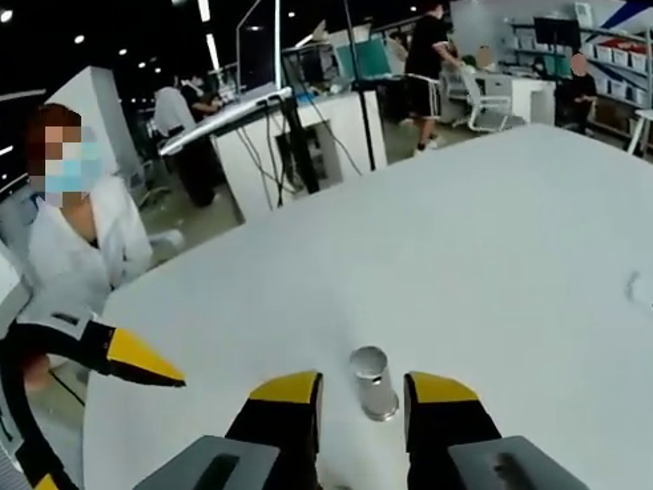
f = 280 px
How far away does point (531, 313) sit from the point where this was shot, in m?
0.189 m
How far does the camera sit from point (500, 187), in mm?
366 mm
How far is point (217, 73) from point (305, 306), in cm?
467.9 cm
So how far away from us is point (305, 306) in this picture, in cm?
26.6 cm
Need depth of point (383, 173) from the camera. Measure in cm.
48.6 cm
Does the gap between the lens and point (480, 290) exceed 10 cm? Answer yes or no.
Yes
